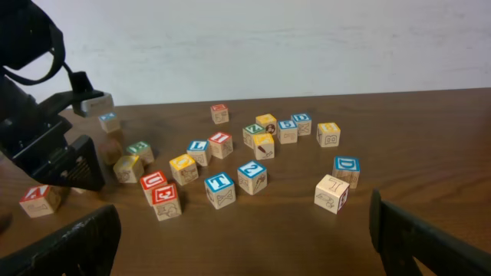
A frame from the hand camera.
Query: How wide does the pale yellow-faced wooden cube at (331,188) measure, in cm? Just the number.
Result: 3.9
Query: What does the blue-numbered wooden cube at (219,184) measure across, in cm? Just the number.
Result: 3.8
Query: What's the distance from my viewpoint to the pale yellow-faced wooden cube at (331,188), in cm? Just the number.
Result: 29.8
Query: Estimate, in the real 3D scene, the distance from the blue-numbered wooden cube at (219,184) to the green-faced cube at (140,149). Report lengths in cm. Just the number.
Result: 16.8
